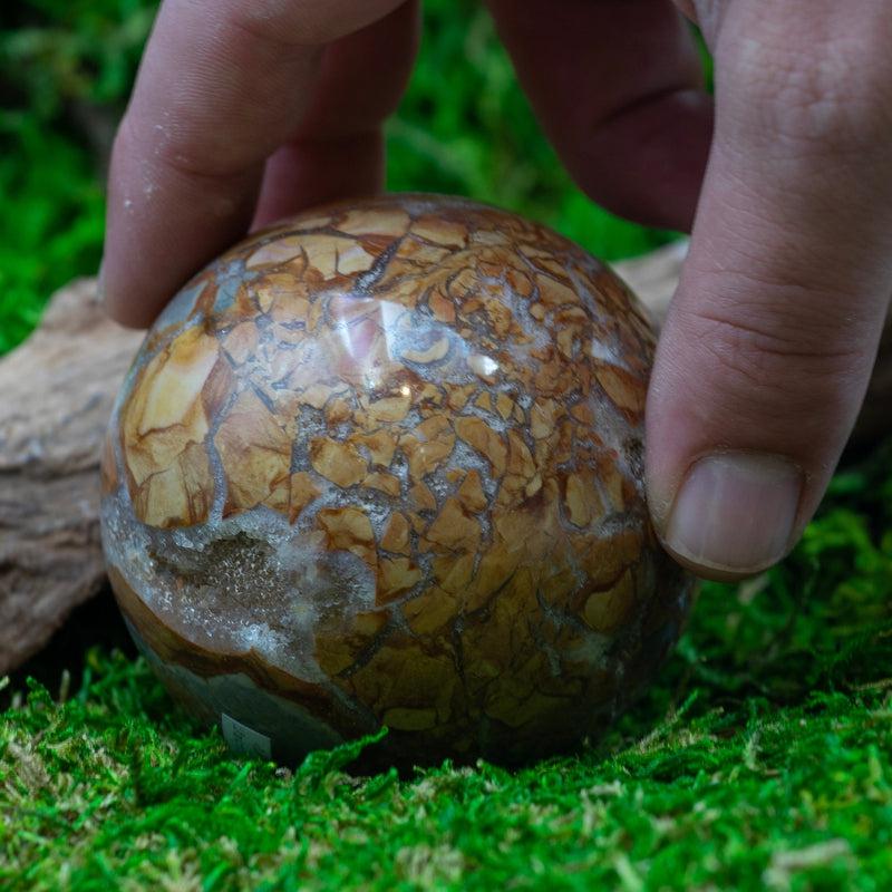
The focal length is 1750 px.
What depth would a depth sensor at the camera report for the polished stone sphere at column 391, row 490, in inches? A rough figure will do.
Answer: 8 inches
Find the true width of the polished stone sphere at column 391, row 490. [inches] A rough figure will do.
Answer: 3 inches
